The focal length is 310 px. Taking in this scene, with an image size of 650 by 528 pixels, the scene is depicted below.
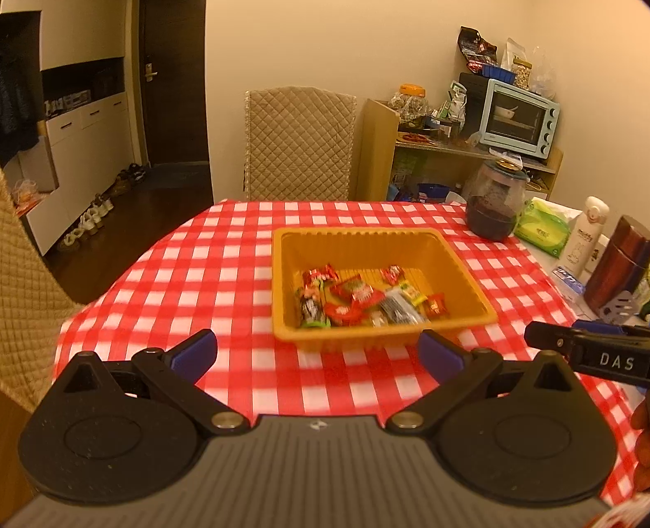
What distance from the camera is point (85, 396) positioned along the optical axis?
0.182 ft

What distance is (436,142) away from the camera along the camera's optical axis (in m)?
1.10

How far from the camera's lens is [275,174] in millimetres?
1195

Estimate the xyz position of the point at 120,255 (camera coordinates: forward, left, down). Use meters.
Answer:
(1.659, 1.309, -0.050)

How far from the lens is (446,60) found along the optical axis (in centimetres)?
116.2

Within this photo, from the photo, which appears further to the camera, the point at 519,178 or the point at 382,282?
the point at 519,178

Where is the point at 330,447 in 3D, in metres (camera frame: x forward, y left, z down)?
(0.053, -0.001, 0.036)

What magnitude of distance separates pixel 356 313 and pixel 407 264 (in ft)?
0.56

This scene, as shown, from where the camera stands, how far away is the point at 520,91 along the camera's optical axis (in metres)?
0.97

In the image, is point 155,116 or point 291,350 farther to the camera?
point 155,116

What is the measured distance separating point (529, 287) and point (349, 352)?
38.7cm

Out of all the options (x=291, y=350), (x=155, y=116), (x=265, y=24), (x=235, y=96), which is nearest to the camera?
(x=291, y=350)

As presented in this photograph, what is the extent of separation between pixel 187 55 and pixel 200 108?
576mm

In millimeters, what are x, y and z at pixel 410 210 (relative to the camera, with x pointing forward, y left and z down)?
(691, -198, -124)

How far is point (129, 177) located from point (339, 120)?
2265 millimetres

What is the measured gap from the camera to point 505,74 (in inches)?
36.59

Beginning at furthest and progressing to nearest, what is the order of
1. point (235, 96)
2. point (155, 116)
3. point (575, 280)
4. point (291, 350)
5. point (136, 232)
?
1. point (155, 116)
2. point (136, 232)
3. point (235, 96)
4. point (575, 280)
5. point (291, 350)

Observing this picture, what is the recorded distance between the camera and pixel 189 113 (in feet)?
8.30

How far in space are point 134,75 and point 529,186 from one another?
328.9 centimetres

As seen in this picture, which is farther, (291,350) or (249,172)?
(249,172)

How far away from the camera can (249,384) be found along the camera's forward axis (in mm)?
325

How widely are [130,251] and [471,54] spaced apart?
2239 millimetres

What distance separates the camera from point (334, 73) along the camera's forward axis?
1184 mm
